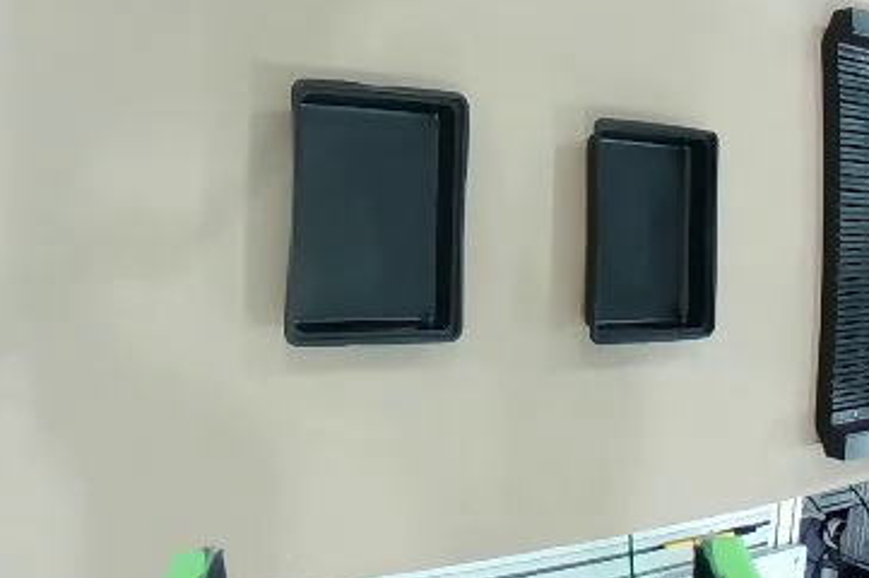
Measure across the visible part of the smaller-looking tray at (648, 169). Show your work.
True span: about 18.8 cm
Edges: (650, 341), (653, 127)
Apparent span = sqrt((653 - 650)^2 + (341 - 127)^2) = 214 px
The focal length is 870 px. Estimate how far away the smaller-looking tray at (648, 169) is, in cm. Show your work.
Depth = focal length * true span / apparent span = 870 * 18.8 / 214 = 76.4 cm
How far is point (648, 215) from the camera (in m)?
0.767
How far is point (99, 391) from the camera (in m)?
0.580
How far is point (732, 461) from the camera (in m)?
0.841
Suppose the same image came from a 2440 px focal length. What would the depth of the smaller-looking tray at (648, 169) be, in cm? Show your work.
Depth = focal length * true span / apparent span = 2440 * 18.8 / 214 = 214.4 cm
